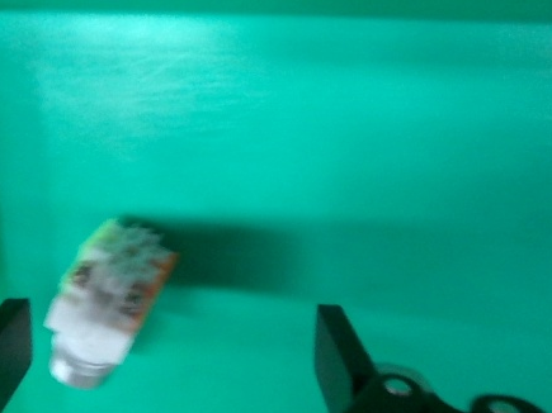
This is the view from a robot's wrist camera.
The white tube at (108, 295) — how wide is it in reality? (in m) Something like 0.031 m.
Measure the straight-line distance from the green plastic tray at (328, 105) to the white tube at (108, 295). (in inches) I'd say 3.9 in.
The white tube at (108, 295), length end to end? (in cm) Roughly 6.7 cm at its longest.
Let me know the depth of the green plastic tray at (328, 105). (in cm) Close to 16.6 cm.
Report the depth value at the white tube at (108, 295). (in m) That's 0.166 m.
